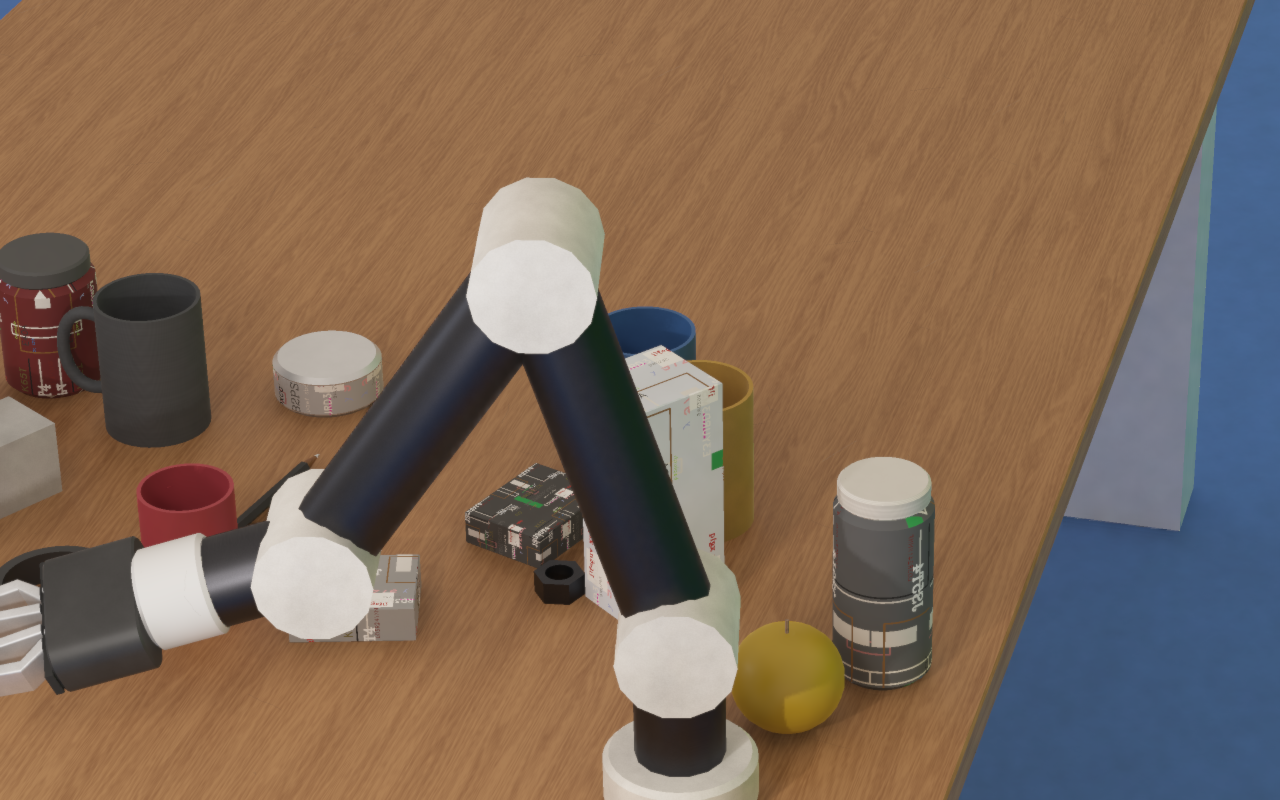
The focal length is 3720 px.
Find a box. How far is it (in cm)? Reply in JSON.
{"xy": [528, 517], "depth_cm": 269.2}
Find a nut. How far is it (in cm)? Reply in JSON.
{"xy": [559, 582], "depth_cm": 263.3}
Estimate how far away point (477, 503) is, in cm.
271.1
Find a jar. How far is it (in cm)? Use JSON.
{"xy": [39, 308], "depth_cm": 287.0}
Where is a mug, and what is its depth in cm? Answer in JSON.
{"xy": [146, 359], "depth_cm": 280.8}
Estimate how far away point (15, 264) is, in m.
2.873
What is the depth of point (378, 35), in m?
3.517
